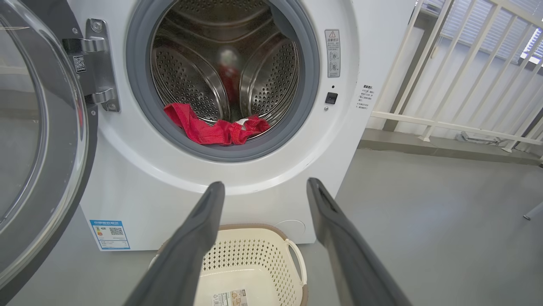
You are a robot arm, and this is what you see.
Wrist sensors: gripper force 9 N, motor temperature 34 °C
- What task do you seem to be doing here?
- Moving laundry between the washing machine and a basket
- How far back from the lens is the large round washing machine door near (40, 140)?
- Approximately 216 millimeters.
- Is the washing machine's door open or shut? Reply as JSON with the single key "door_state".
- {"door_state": "open"}
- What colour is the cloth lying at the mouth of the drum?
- Red
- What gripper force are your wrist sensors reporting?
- 9 N
